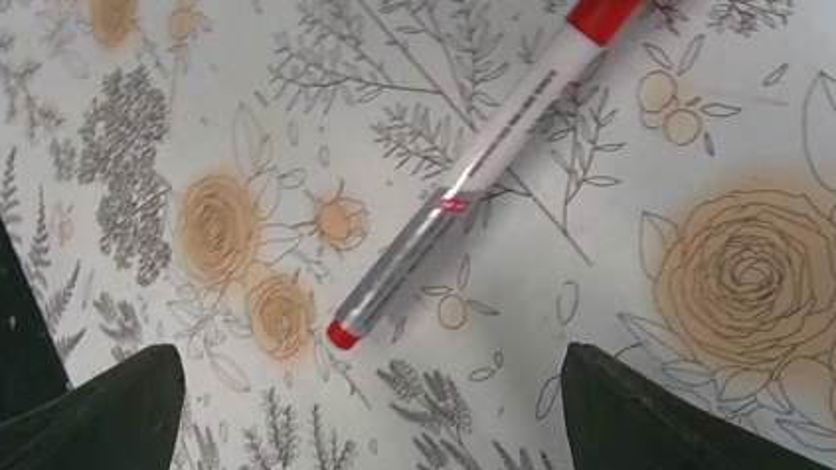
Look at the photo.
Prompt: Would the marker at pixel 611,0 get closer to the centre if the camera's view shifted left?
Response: no

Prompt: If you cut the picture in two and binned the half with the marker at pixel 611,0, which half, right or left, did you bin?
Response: right

